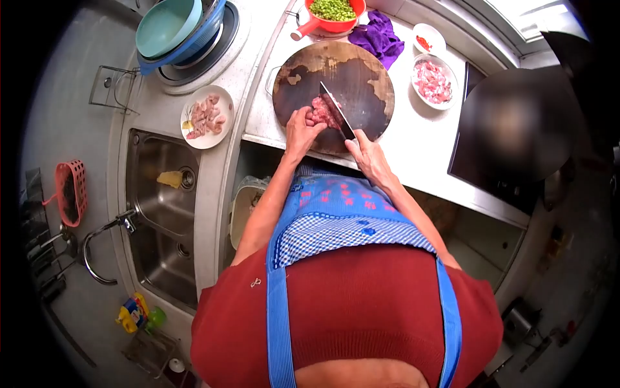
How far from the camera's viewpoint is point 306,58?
0.442m

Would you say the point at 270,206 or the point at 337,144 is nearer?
the point at 270,206

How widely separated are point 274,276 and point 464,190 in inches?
26.93

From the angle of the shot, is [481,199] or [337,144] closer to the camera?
[337,144]

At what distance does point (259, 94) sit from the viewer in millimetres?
491

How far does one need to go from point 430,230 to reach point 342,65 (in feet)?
1.498

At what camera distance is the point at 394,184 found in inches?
14.83

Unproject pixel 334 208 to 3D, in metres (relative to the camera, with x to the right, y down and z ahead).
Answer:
(0.015, 0.024, 0.293)

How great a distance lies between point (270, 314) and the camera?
159 millimetres

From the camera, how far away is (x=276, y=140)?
52.2cm

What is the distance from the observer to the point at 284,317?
15.4cm

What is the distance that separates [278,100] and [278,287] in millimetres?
444

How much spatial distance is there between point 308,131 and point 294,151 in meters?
0.058

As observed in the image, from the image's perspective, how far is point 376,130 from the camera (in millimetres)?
493

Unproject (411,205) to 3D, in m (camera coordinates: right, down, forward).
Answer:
(0.172, 0.026, 0.366)

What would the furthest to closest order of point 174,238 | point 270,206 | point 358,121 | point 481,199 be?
point 174,238 → point 481,199 → point 358,121 → point 270,206

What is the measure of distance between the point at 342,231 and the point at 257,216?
7.71 inches

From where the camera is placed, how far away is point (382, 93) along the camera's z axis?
1.543 ft

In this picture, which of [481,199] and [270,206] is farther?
[481,199]

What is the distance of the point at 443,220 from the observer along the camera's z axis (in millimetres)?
1562

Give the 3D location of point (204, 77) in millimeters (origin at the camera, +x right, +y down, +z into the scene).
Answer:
(-332, -317, 408)

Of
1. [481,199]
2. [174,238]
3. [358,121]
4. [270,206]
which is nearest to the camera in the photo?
[270,206]

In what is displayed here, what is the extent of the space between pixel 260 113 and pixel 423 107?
0.483m
